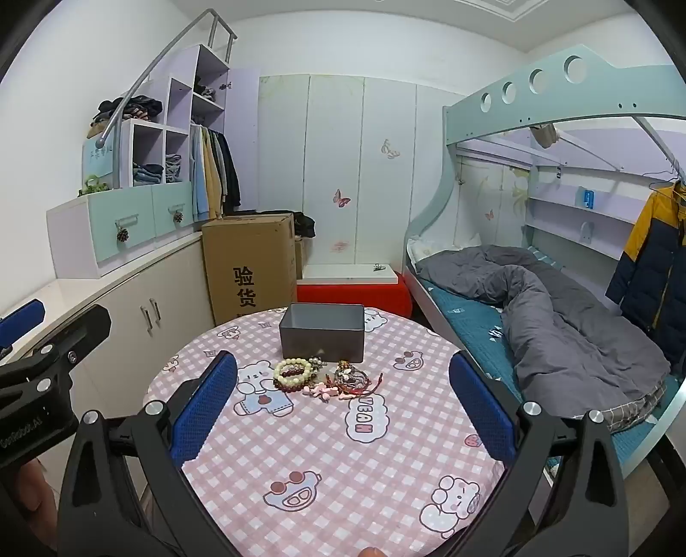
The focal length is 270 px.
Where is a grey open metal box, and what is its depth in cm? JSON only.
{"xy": [322, 331], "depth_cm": 42.9}
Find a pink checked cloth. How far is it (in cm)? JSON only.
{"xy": [335, 450], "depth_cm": 27.6}
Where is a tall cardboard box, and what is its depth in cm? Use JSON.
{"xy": [248, 270], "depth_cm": 127.0}
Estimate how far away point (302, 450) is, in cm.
27.2
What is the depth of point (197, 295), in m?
1.20
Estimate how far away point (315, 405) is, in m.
0.35
